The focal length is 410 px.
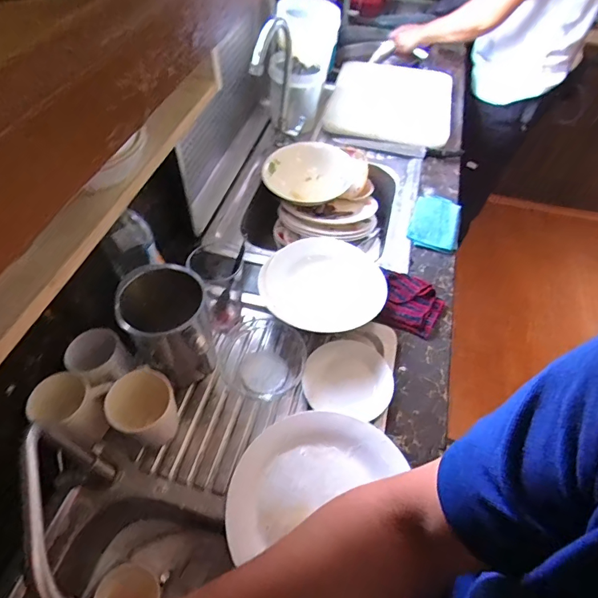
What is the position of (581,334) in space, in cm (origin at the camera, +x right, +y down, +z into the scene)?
(125.1, 15.7, 182.2)

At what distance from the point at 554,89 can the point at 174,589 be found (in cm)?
166.2

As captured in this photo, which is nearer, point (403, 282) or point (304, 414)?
point (304, 414)

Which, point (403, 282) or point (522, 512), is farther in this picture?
point (403, 282)

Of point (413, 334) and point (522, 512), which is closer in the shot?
point (522, 512)

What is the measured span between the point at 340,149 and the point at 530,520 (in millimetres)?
926

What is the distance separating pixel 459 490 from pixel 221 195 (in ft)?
2.879

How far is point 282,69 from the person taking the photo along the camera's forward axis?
99.8 cm

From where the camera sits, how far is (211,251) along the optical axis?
85.0cm

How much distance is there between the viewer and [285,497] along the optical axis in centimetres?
55.6

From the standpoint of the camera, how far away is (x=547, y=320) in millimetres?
1831

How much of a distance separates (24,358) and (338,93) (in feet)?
4.295

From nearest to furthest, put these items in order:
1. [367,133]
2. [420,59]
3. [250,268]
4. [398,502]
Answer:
1. [398,502]
2. [250,268]
3. [420,59]
4. [367,133]

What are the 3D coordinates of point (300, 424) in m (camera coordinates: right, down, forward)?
(0.002, 0.180, 0.590)

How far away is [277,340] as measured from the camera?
697 mm

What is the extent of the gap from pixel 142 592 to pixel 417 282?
2.134ft

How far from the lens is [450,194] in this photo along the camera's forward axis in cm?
97.7

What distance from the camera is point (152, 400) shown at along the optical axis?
55.5 cm

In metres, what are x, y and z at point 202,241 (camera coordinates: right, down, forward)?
(-0.200, -0.120, 0.853)

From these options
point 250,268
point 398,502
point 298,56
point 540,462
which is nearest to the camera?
point 540,462

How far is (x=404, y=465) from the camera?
56.1cm

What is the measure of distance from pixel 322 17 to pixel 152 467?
3.806 feet

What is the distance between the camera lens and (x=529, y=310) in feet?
5.984
